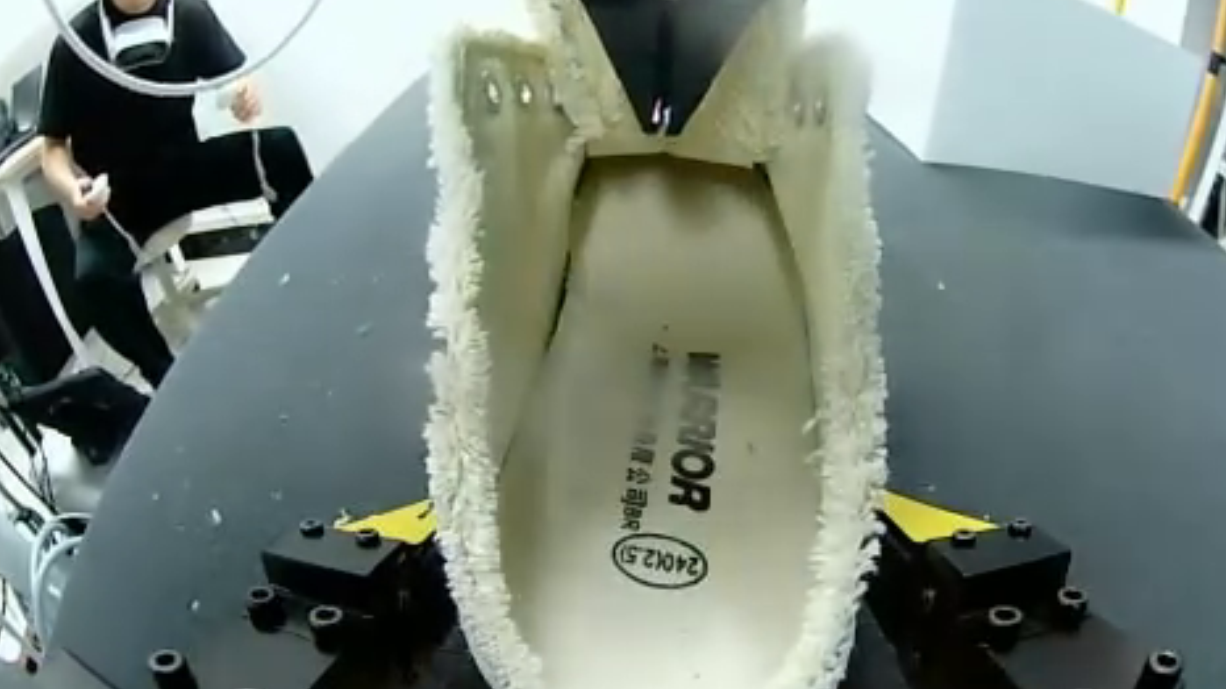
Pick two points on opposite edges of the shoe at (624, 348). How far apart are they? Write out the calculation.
Physical size: about 7.6 cm
Opposite edges: (438, 347), (878, 350)
Size in the image = sqrt((878 - 438)^2 + (350 - 347)^2) = 440 px
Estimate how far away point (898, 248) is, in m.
0.237
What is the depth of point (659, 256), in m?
0.157
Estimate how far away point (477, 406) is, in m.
0.088
